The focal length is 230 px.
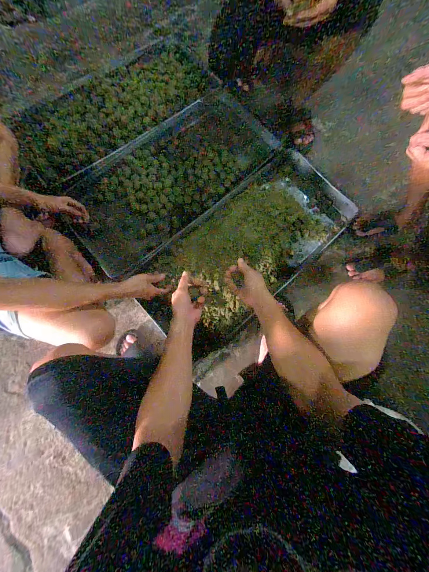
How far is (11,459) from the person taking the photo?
0.685 metres

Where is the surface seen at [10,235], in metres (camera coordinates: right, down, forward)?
(-0.607, -0.150, 0.691)

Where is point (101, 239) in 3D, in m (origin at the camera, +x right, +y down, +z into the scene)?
(-0.384, -0.157, 0.791)

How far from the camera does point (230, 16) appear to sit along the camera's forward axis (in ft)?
2.639

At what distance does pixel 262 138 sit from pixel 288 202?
26.3cm

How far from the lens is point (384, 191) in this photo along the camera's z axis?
837 mm

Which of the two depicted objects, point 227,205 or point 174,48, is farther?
point 174,48

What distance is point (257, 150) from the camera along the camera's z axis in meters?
0.880

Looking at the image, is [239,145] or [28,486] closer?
[28,486]

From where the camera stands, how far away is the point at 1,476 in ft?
2.205

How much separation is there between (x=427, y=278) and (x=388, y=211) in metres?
0.278

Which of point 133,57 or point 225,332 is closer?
point 225,332

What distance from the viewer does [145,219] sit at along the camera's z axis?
0.838 m

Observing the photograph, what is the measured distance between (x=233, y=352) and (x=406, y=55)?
1027 mm

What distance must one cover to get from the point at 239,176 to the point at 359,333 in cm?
68.7

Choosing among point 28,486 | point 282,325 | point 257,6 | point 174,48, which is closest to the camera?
point 282,325

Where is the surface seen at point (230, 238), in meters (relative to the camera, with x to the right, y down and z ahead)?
(0.057, -0.166, 0.818)

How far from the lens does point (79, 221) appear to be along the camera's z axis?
2.551 ft

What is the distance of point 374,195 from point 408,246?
24.5 cm

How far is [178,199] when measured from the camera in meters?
0.859

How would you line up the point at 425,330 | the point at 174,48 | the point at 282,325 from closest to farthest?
the point at 282,325 < the point at 425,330 < the point at 174,48

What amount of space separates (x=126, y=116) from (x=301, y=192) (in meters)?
0.745

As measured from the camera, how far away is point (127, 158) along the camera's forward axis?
880mm
